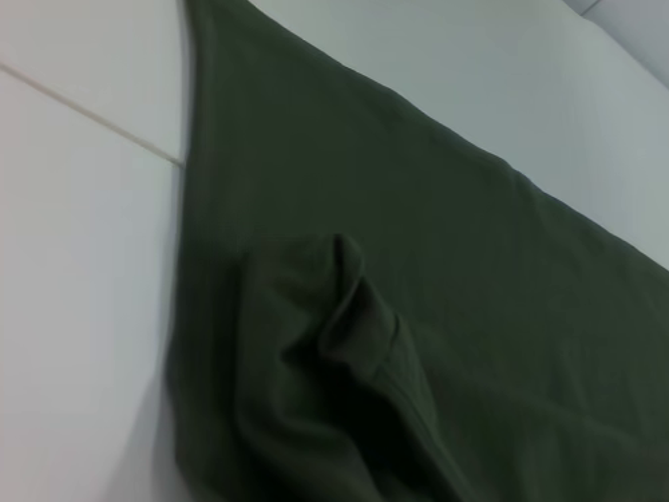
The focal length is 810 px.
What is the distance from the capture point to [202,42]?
0.38 meters

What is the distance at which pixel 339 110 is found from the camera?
0.43m

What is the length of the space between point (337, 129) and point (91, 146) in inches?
5.93

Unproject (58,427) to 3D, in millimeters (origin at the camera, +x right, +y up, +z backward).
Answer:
(-79, -51, -235)

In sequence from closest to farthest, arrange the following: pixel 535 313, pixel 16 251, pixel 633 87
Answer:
pixel 16 251 → pixel 535 313 → pixel 633 87

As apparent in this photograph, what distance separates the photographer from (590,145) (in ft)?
2.26

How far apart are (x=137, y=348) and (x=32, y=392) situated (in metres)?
0.04

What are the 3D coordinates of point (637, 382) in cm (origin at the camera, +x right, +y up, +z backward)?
(18.2, -7.9, -49.2)

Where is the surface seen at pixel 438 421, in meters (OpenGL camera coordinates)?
(0.044, -0.073, -0.347)

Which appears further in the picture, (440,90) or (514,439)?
(440,90)

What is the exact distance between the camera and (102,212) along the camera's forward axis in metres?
0.29

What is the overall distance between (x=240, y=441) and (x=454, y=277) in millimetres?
182

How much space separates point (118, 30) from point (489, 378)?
9.11 inches

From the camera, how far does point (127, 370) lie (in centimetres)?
26.1

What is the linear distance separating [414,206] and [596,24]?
0.61 metres

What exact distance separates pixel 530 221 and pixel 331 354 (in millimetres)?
246

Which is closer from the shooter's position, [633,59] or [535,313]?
[535,313]

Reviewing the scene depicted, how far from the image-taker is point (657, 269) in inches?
24.46

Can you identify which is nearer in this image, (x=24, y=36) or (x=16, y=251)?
(x=16, y=251)

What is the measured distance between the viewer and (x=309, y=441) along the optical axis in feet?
0.92

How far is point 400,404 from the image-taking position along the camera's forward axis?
32.2 cm

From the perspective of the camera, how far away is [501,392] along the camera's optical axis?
0.39 meters

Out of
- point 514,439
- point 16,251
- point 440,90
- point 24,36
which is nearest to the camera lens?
point 16,251
